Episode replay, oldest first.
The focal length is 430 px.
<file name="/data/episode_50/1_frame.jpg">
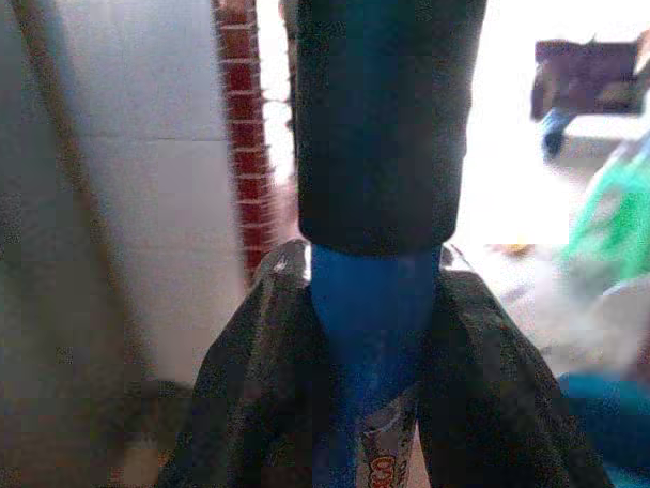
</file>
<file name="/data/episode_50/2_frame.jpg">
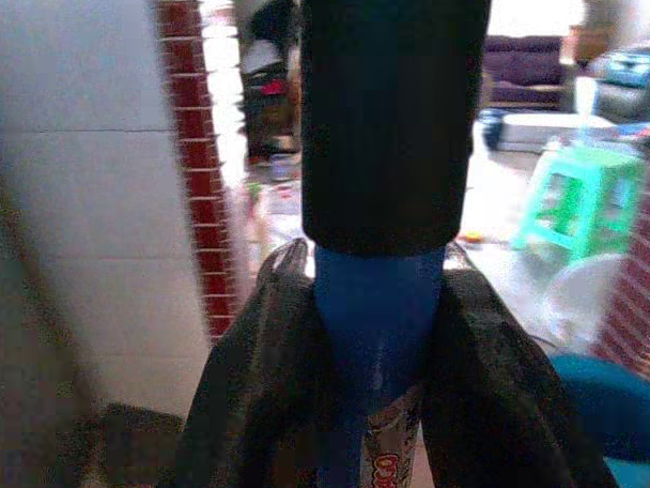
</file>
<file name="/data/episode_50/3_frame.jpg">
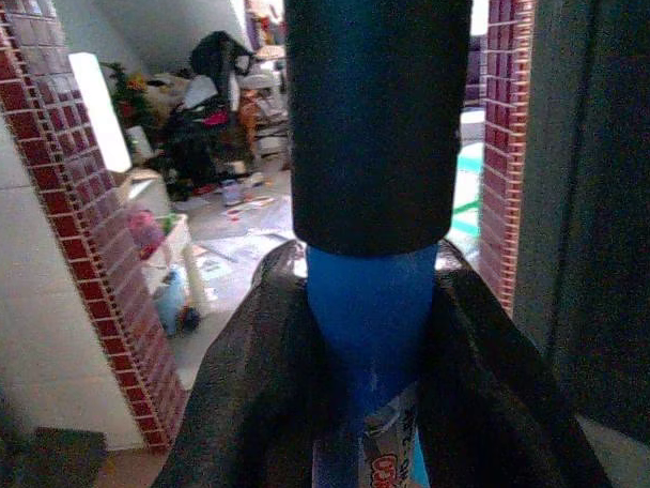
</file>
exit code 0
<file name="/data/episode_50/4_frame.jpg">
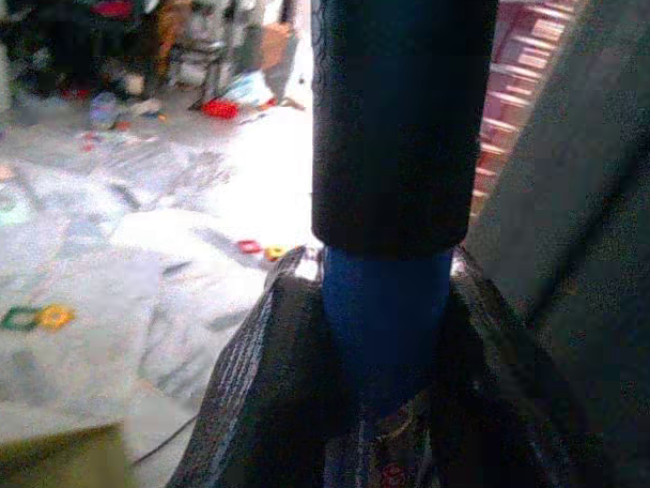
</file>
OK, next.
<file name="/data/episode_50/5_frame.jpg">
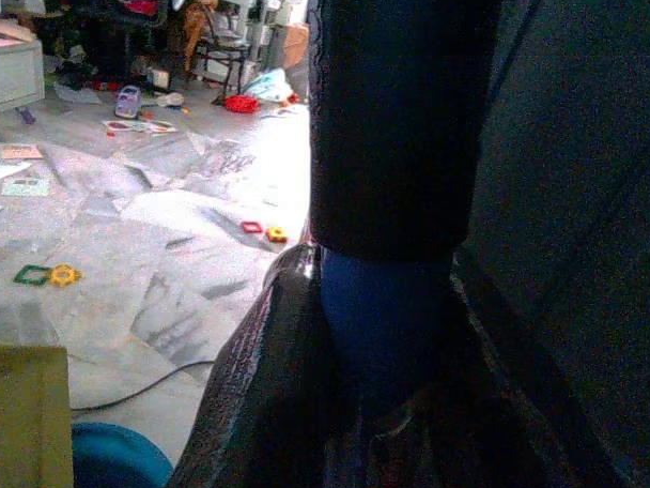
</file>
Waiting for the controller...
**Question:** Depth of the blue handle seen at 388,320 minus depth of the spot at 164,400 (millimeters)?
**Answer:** Approx. -808 millimeters.

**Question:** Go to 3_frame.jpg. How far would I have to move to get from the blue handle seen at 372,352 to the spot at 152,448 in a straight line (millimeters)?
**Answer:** Approx. 1132 millimeters.

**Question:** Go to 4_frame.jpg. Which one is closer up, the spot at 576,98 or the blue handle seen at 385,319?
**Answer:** The blue handle seen at 385,319.

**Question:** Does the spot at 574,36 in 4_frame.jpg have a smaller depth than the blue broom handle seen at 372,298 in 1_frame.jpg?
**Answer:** Nope.

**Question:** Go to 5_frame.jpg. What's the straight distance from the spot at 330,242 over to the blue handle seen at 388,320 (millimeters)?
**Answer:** Approx. 14 millimeters.

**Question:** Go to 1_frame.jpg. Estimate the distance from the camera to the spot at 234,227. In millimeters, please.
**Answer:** Approx. 786 millimeters.

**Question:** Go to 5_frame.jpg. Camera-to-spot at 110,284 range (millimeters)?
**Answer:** Approx. 1098 millimeters.

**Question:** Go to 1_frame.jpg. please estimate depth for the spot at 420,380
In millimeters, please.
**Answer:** Approx. 74 millimeters.

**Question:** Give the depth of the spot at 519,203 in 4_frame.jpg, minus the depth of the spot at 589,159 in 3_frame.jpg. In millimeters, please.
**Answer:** -401 millimeters.

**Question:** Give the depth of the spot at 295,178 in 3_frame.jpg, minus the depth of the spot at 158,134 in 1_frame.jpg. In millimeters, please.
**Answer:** -668 millimeters.

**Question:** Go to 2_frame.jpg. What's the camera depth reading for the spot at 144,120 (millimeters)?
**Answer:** Approx. 629 millimeters.

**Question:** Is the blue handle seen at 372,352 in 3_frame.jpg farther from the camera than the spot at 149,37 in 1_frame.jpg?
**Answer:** Nope.

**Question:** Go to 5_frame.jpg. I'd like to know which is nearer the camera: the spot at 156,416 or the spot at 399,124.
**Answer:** The spot at 399,124.

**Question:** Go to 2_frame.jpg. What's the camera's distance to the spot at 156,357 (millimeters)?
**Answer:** Approx. 838 millimeters.

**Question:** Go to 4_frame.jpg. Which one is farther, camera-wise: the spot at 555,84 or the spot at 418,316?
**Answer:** The spot at 555,84.

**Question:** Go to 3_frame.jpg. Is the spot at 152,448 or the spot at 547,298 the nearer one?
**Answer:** The spot at 547,298.

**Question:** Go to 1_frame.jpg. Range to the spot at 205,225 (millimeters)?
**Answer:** Approx. 799 millimeters.

